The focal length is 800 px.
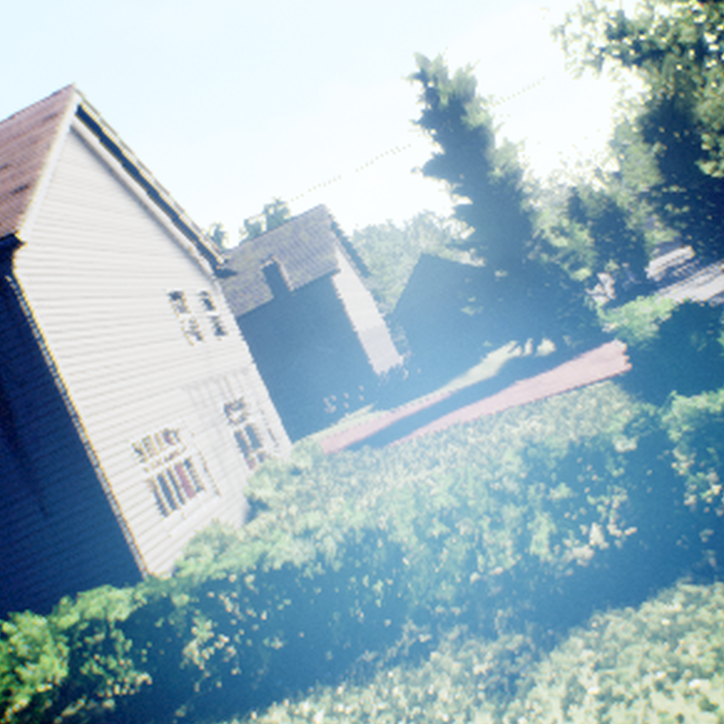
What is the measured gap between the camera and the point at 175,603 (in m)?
10.4

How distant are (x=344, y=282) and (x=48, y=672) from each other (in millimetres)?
35221

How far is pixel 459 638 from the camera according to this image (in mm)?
8943

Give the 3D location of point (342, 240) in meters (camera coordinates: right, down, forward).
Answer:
(-1.09, -7.80, 49.28)

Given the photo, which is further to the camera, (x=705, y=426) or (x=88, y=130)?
(x=88, y=130)

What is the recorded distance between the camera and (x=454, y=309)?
41133 mm

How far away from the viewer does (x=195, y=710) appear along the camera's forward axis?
31.8 ft

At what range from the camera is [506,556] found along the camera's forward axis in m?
10.6

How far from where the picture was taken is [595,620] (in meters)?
8.19

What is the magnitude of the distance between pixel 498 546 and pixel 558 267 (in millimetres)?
24306

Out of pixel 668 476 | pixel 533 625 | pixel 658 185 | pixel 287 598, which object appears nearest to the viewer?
pixel 533 625

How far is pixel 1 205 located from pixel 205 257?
9179 millimetres

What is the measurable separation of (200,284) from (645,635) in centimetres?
1797

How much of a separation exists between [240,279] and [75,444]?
102 feet

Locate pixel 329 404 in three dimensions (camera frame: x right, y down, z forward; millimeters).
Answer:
(-1457, 1890, 39720)

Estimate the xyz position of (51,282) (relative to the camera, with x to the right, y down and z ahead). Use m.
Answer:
(-5.90, -1.61, 15.62)

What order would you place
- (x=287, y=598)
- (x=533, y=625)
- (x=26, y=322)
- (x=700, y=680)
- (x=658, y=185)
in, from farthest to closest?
(x=658, y=185), (x=26, y=322), (x=287, y=598), (x=533, y=625), (x=700, y=680)

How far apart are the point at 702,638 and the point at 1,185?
49.8 ft

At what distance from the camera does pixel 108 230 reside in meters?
19.0

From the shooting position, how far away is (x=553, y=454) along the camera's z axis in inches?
387

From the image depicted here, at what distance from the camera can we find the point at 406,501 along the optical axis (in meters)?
10.2

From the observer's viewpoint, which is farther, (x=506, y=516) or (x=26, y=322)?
(x=26, y=322)

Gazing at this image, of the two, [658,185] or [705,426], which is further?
[658,185]
